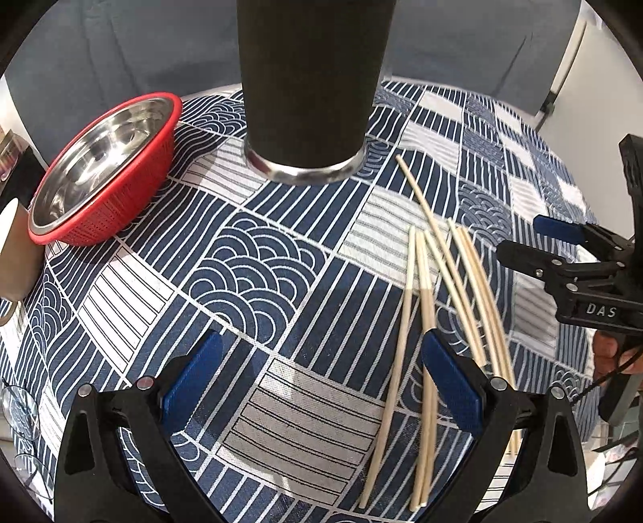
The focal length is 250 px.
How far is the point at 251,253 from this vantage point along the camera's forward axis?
15.8 cm

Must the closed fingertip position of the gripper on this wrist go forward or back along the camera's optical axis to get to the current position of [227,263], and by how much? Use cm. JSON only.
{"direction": "forward", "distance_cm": 2.3}

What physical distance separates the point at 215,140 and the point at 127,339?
19.9 cm

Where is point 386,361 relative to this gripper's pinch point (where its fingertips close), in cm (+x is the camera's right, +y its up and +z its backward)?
(3.9, -2.3, -0.3)

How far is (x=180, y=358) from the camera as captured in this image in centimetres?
8.0

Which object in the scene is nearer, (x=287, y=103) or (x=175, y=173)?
(x=287, y=103)

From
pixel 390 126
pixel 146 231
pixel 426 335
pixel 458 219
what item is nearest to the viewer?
pixel 426 335

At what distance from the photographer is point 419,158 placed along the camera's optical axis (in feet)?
0.728

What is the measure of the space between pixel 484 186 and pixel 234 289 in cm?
26.2

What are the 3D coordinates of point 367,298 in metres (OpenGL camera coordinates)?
(0.029, -0.022, -0.151)

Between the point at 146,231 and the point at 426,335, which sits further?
the point at 146,231

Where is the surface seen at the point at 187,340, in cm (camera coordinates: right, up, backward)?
(-8.0, -4.7, -12.9)

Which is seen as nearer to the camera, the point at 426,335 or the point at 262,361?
the point at 426,335

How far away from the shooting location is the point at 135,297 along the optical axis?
13.7cm

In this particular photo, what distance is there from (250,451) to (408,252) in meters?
0.165

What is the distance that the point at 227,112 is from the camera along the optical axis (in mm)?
241

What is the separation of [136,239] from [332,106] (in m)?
0.176

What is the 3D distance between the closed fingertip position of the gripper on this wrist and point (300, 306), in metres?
0.020

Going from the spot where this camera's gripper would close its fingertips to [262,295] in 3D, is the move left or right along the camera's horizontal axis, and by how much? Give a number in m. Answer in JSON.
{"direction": "left", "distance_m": 0.035}

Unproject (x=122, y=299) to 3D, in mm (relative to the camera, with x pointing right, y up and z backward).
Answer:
(-142, -26, -134)

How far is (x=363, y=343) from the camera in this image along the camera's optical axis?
5.44 inches

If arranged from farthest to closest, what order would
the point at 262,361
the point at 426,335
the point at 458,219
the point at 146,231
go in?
1. the point at 458,219
2. the point at 146,231
3. the point at 262,361
4. the point at 426,335

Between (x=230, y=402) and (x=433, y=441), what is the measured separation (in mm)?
123

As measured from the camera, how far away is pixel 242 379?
0.123 meters

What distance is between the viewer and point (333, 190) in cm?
19.0

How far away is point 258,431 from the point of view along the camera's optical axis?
11.0cm
